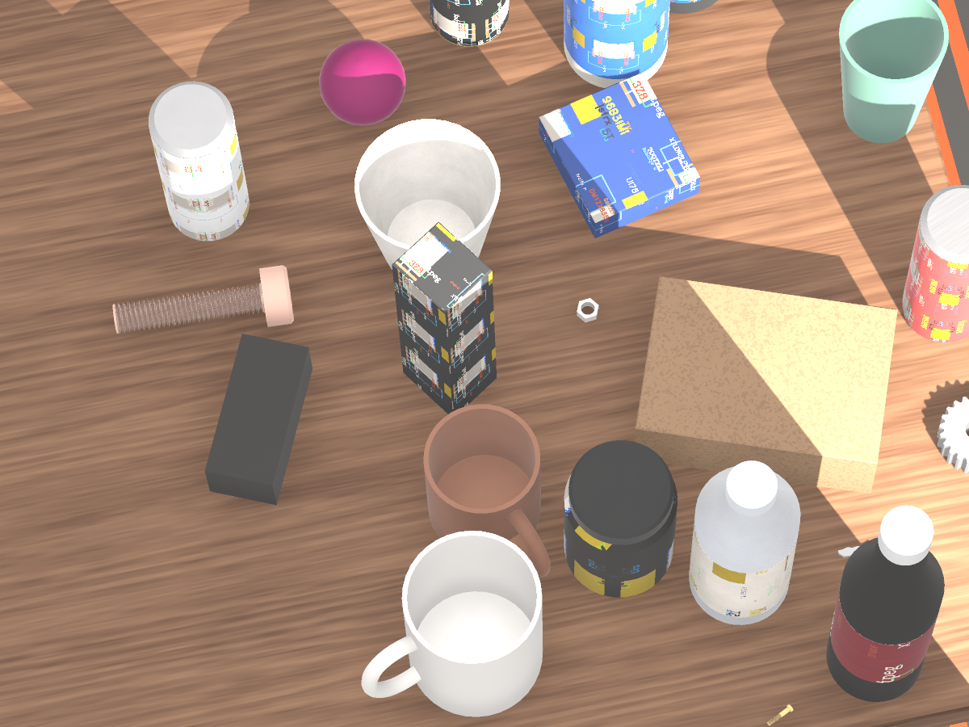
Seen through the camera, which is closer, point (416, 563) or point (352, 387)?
point (416, 563)

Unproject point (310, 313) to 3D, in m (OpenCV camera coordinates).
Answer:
(-0.112, -0.033, 2.376)

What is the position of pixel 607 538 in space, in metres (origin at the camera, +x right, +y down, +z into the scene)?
(0.074, 0.105, 2.202)

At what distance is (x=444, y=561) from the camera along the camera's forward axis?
2232 millimetres

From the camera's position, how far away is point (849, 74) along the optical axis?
2.34 metres

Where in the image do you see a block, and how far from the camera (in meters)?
(258, 419), 2.309 meters

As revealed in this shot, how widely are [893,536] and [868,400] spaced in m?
0.23

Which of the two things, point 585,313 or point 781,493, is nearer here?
point 781,493

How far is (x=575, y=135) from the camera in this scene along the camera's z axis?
2.39 m

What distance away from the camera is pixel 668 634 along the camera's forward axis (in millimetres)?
2289

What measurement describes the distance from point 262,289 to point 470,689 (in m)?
0.30

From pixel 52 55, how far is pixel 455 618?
1.575ft

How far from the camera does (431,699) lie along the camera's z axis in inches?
89.47

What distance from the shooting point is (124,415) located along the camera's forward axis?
2351 millimetres

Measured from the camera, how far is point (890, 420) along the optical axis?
7.676 feet

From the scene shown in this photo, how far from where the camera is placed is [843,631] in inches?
86.22

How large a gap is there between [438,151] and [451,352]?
6.56 inches
